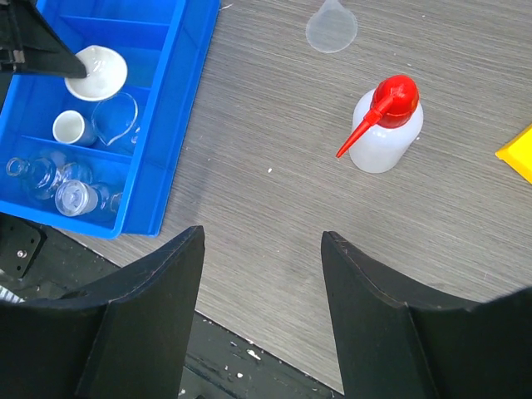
Query: Measured horizontally, which side edge of the photo is a longer distance from the red-capped squeeze bottle near (x=388, y=112): left or right?
Result: left
Query: If the white round dish near (x=105, y=66) were slid straight up to the top edge of the photo, would it still be in the right half?
Result: no
